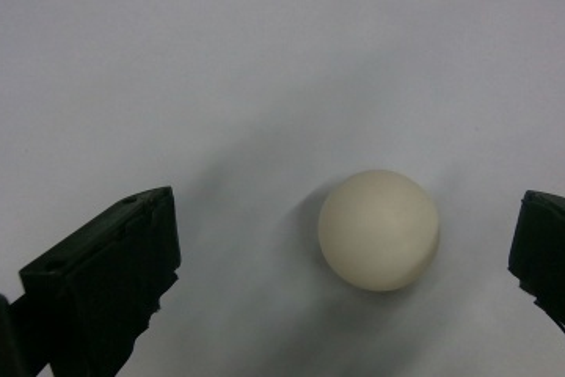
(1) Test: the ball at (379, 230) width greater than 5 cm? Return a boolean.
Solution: False
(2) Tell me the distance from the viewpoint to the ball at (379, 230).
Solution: Roughly 9.9 cm from the viewpoint.
